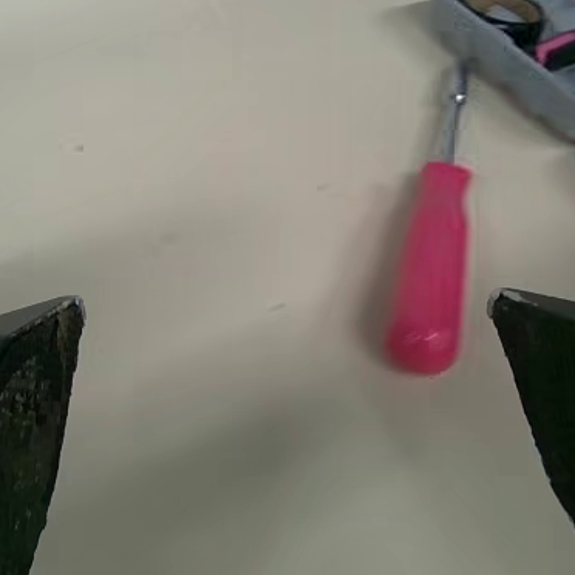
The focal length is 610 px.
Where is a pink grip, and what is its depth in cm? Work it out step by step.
Position in the image: (425, 326)
Opposite edges: (400, 262), (464, 273)
Apparent size = √((464 − 400)² + (273 − 262)²) = 65 px
Physical size ≈ 1.9 cm
Depth = focal length × physical size / apparent size = 610 × 1.9 / 65 = 17.8 cm
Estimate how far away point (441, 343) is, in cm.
16.1
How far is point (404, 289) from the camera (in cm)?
17.7
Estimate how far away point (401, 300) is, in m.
0.175
